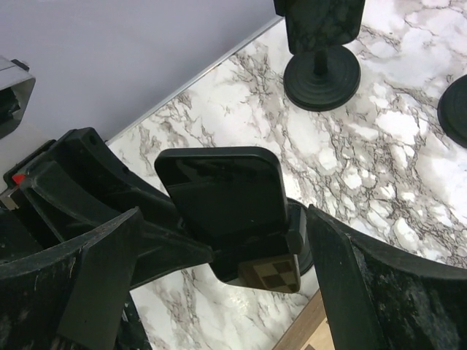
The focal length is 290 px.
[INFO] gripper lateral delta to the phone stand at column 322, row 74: right by 14 cm
